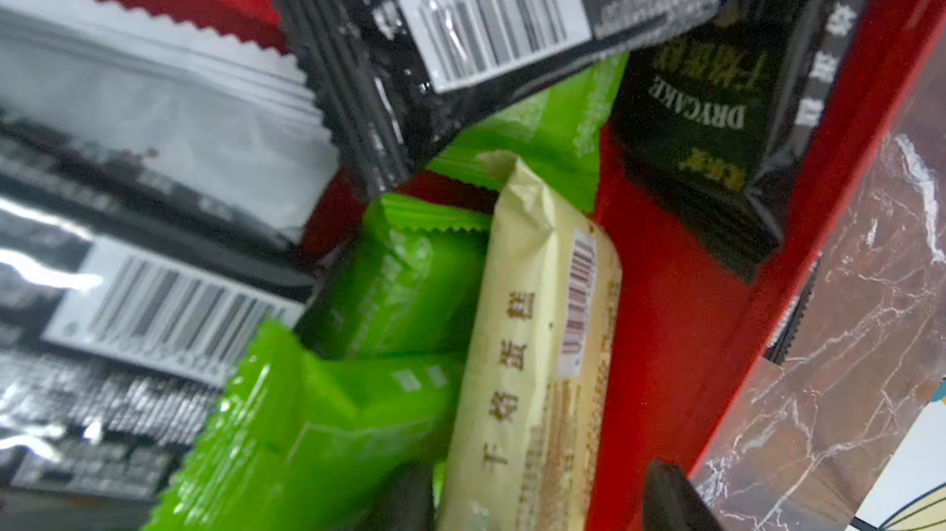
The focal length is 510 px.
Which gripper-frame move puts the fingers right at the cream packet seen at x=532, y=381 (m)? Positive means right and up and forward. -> [-0.001, 0.022, 0.004]
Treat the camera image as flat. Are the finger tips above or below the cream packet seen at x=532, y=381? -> below
